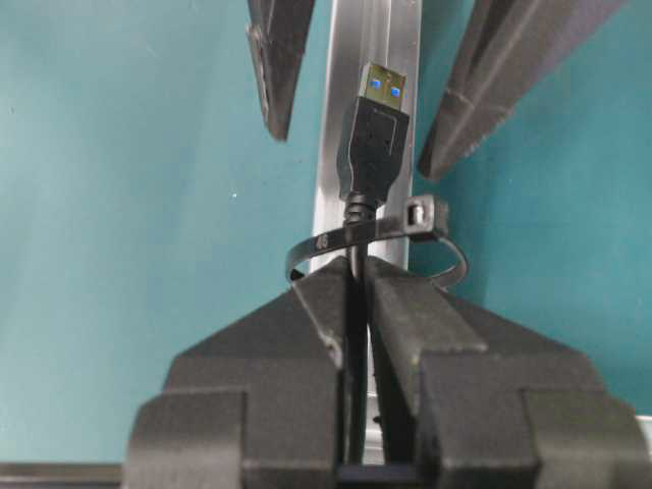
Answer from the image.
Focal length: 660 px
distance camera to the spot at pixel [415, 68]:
0.210 m
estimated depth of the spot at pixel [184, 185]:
0.230 m
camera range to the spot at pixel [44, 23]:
0.245 m
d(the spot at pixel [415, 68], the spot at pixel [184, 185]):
0.087 m
